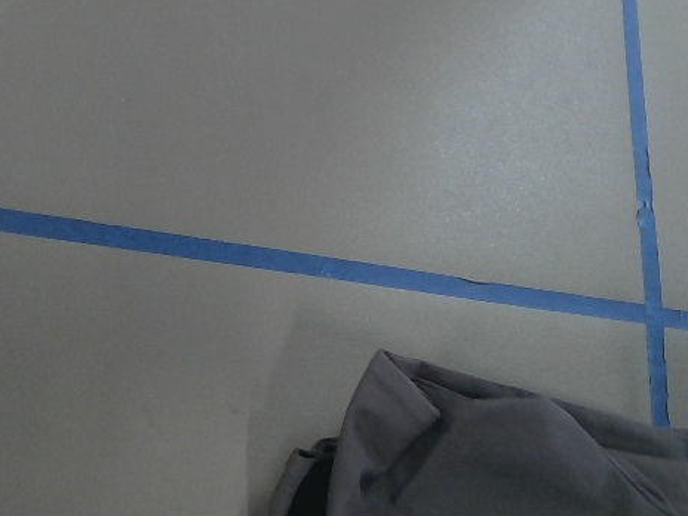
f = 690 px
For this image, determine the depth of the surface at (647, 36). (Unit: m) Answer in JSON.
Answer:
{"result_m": 0.396}
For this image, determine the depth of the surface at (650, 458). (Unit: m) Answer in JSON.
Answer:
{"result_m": 0.312}
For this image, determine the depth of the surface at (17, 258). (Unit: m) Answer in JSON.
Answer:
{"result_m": 0.291}
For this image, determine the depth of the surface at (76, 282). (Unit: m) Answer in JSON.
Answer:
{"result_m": 0.292}
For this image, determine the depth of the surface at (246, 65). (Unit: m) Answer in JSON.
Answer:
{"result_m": 0.340}
